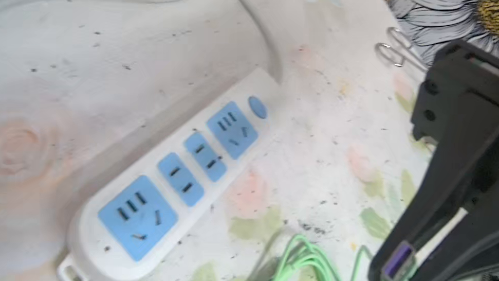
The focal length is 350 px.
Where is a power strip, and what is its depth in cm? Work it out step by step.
Location: (133, 220)
Endpoints: (143, 156), (202, 215)
Size in the image = sqrt((202 - 143)^2 + (215 - 156)^2) = 83 px
Real size ≈ 5.1 cm
Distance from the camera = focal length * real size / size in the image = 350 * 5.1 / 83 = 21.5 cm
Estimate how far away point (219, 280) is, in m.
0.239
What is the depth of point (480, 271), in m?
0.143
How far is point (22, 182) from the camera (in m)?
0.193
